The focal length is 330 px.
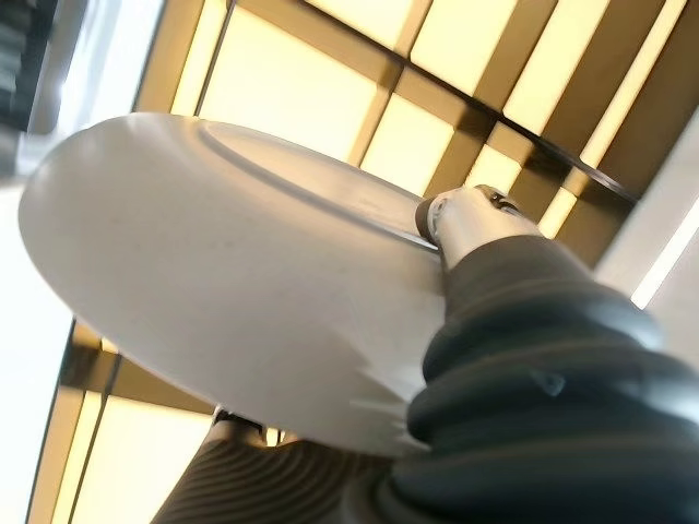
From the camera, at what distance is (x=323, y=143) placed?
464 mm

